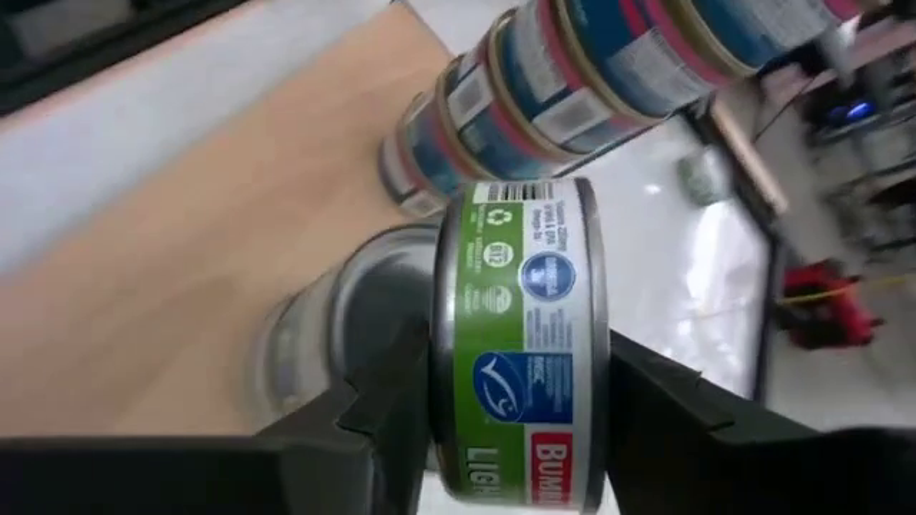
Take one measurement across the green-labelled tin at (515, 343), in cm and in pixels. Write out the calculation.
Actual span ≈ 3.3 cm
Endpoints: (430, 341), (608, 346)
Apparent span = √((608 - 430)² + (346 - 341)²) = 178 px
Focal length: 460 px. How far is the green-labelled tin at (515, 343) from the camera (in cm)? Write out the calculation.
Depth = focal length · actual span / apparent span = 460 · 3.3 / 178 = 8.5 cm
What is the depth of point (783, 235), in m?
0.82
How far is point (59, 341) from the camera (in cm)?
22.6
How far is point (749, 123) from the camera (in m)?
3.25
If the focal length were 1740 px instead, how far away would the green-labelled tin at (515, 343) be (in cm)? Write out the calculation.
Depth = focal length · actual span / apparent span = 1740 · 3.3 / 178 = 32.3 cm
